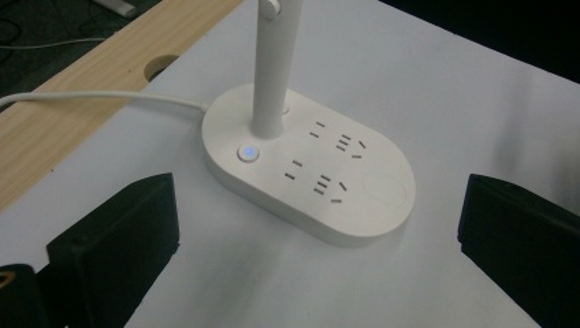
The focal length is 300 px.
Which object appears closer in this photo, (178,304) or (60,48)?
(178,304)

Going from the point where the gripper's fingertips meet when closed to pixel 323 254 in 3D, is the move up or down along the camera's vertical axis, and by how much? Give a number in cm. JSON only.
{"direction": "down", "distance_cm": 6.2}

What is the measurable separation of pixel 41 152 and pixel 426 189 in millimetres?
342

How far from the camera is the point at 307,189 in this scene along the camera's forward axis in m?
0.22

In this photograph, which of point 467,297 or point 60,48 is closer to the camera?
point 467,297

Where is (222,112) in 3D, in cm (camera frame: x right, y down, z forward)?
(-5.5, -4.2, 24.1)

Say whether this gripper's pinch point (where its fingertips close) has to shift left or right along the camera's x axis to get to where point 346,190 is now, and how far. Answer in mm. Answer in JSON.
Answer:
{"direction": "right", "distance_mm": 33}

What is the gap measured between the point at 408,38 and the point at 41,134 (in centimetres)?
41.3

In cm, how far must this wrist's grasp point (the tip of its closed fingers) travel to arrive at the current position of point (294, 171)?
11.1

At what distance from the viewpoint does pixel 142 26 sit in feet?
1.16

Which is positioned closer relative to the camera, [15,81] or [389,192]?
[389,192]

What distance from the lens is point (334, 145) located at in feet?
0.79

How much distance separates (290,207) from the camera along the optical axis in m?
0.21

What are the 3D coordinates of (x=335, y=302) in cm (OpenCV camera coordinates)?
(3.3, 9.9, 21.1)

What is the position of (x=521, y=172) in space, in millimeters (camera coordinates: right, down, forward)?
(232, 9, 295)

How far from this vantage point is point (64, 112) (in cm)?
27.9

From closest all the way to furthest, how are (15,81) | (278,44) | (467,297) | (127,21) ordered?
(278,44)
(467,297)
(15,81)
(127,21)

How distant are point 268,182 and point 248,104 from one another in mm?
74

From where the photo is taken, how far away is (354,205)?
8.55 inches

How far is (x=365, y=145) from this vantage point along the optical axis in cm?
24.6

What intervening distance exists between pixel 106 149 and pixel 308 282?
0.636ft

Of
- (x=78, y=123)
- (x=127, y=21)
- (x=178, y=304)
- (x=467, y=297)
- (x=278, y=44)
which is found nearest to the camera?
(x=278, y=44)

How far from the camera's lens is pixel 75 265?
53mm

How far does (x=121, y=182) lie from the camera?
23.1 centimetres

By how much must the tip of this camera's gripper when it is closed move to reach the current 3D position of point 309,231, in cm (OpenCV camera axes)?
(0.6, 4.4, 11.5)

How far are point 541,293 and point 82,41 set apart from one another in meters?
1.59

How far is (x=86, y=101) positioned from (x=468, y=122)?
1.287ft
